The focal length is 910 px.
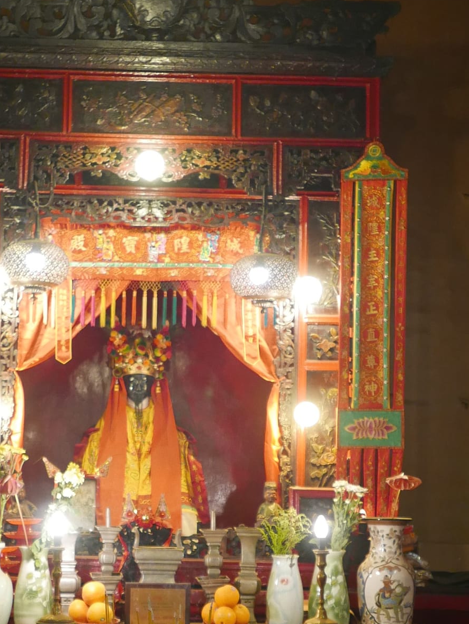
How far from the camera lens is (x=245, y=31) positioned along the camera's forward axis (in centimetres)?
475

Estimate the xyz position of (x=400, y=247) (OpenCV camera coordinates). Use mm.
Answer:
(789, -291, 4624)

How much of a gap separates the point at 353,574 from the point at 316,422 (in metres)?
0.74

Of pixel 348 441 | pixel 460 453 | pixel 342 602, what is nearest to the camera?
pixel 342 602

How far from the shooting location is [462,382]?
17.8 ft

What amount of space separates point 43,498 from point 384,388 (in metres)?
2.00

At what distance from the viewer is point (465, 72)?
575 centimetres

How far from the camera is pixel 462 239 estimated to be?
18.2 ft

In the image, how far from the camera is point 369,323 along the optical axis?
454 centimetres

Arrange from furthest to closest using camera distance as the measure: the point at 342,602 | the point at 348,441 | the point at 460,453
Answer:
the point at 460,453 > the point at 348,441 > the point at 342,602

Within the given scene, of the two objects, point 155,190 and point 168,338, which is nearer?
point 155,190

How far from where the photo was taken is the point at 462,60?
18.9 feet

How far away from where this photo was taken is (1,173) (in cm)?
452

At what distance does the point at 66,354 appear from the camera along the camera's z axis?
474cm

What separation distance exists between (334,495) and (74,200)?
6.31 feet

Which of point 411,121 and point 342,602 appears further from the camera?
point 411,121

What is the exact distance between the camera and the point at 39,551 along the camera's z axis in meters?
3.75

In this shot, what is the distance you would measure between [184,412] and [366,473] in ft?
4.66

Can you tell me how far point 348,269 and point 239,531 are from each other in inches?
54.7

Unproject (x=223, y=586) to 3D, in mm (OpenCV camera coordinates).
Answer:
(-42, 1176, 3828)

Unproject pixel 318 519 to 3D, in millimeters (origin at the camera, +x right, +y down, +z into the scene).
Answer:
(380, 927, 4059)

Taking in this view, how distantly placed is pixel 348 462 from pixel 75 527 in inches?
53.5

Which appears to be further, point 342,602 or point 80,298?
point 80,298
